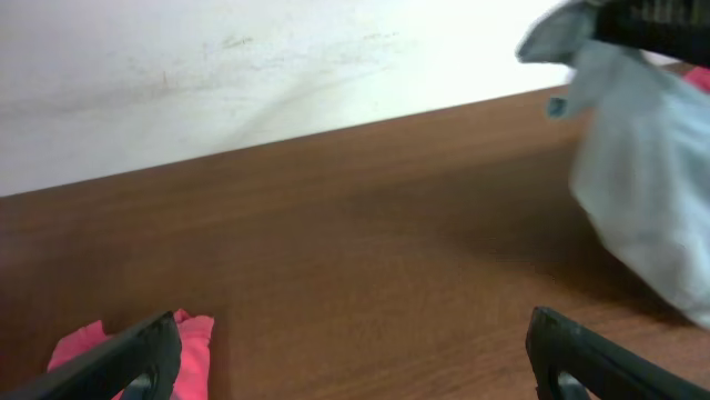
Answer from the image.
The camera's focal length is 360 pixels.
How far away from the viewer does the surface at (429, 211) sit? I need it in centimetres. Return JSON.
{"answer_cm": 47.7}
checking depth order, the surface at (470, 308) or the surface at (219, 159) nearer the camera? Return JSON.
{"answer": "surface at (470, 308)"}
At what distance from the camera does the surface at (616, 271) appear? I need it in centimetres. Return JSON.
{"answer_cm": 39.8}
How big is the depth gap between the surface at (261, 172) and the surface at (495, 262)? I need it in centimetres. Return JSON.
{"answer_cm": 13.4}
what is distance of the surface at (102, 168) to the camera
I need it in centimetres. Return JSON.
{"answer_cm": 56.7}
